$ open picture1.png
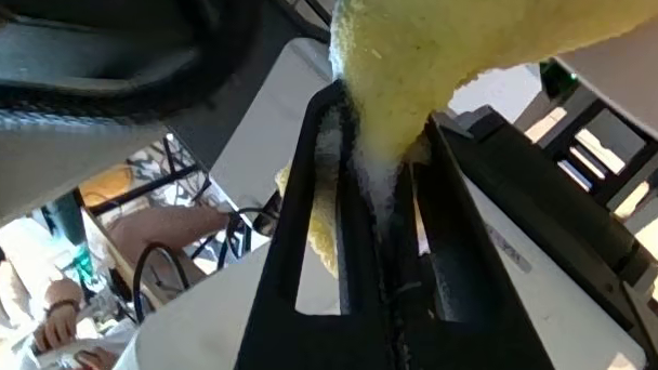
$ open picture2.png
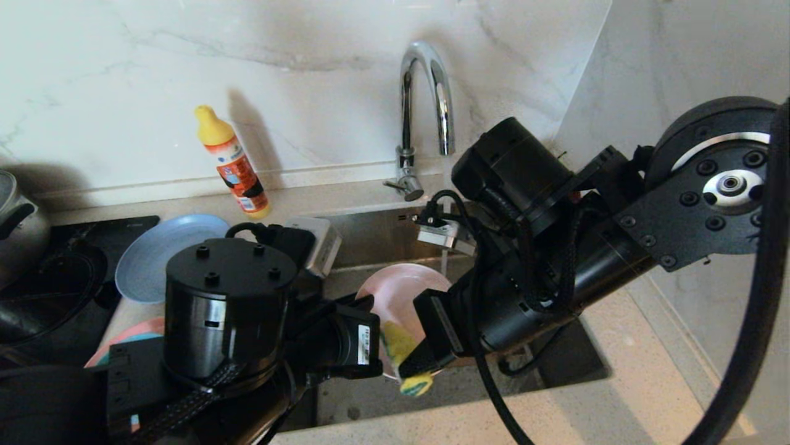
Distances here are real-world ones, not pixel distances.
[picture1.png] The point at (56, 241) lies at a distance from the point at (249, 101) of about 73.2 in.
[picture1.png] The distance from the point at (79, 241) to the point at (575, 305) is 71.5 in.
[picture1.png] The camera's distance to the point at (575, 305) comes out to 15.6 in.
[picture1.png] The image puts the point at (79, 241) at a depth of 78.5 in.
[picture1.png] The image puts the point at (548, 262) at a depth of 16.1 in.
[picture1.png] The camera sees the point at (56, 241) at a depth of 84.0 in.
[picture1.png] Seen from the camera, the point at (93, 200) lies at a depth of 85.9 in.
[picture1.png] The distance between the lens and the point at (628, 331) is 15.9 in.
